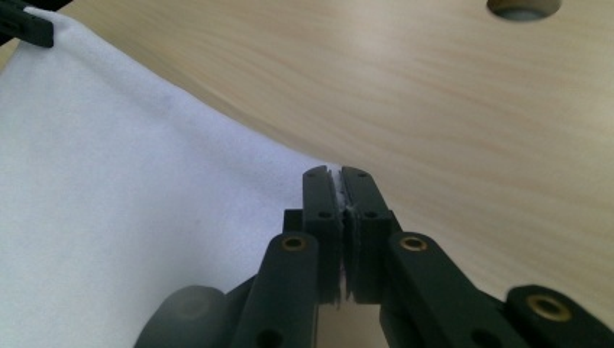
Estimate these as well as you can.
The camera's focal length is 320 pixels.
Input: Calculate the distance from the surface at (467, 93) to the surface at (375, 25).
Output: 11.0 cm
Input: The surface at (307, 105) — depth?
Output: 24.8 cm
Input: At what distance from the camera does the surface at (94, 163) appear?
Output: 22.3 cm
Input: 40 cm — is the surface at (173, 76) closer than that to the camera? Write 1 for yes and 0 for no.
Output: 1
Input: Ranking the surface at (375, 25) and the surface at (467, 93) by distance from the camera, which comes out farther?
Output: The surface at (375, 25)
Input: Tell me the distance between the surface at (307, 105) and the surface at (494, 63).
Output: 14.0 cm
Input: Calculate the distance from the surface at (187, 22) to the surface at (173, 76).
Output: 9.2 cm
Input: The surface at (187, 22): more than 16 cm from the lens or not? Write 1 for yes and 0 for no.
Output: 1
